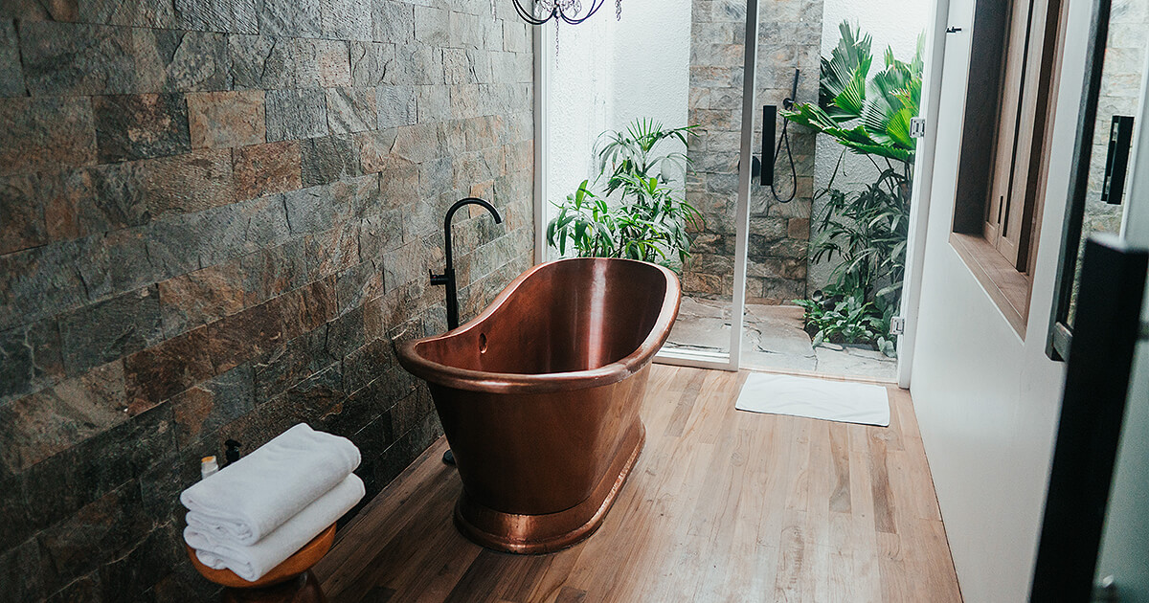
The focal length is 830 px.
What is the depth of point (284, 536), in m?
1.66
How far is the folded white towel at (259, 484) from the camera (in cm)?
169.4
